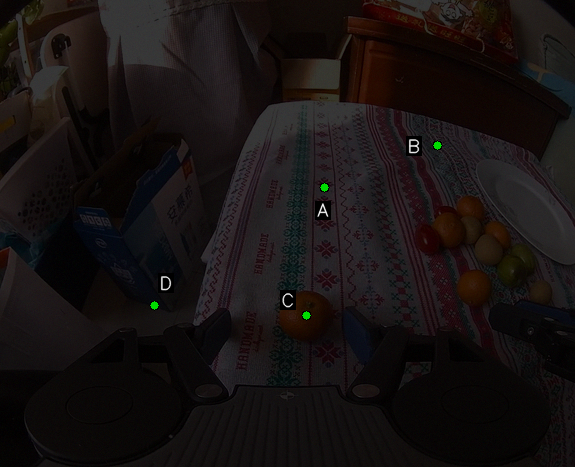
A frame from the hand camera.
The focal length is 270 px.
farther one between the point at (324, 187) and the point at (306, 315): The point at (324, 187)
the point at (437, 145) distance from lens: 334 mm
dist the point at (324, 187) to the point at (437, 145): 222 mm
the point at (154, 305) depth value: 497 mm
